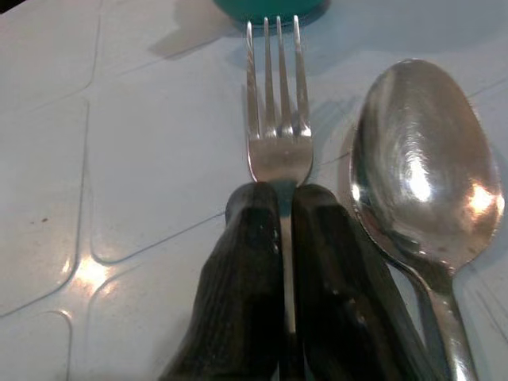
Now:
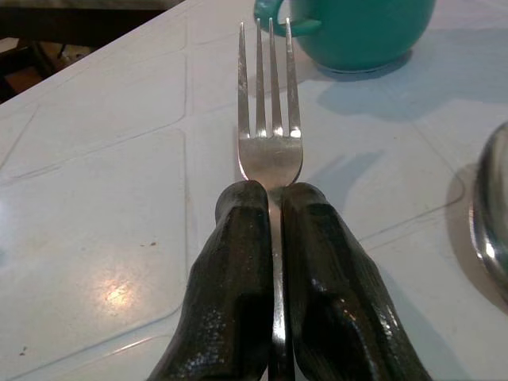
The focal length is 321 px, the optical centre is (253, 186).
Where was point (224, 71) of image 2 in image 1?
[138, 31]
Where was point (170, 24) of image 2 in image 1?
out of view
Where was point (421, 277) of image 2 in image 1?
hidden
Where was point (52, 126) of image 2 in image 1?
out of view
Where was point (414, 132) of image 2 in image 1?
[321, 86]
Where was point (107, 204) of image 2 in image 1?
out of view
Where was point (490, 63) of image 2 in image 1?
[401, 14]
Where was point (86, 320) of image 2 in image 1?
out of view
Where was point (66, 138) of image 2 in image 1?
out of view
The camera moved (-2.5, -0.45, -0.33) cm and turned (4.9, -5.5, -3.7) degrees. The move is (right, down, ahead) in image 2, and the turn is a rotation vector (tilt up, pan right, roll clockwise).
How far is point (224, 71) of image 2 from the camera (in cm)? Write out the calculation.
In image 1: (138, 31)
Lens distortion: small
Corrected for the turn = (138, 31) rotated by (-4.9, 5.5, 3.7) degrees = (184, 62)
Disparity in x = 184 - 224 = -40 px
Pixels from centre = 184 - 253 = -69 px
Depth = (focal length × move right - pixels from centre × move ahead) / disparity = (321 × (-2.5) - (-69) × (-0.33)) / (-40) = (-802.5 - 22.77) / (-40) = -825.27 / (-40) = 20.6 cm
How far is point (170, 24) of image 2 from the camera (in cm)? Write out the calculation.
In image 1: out of view, so can't triangulate
Depth by eye ≈ 29.5 cm
